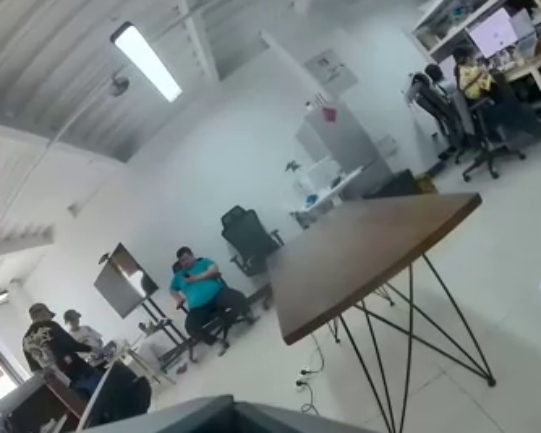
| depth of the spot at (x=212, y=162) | 3.02 m |
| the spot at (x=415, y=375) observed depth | 0.86 m |
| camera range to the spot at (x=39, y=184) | 2.08 m |
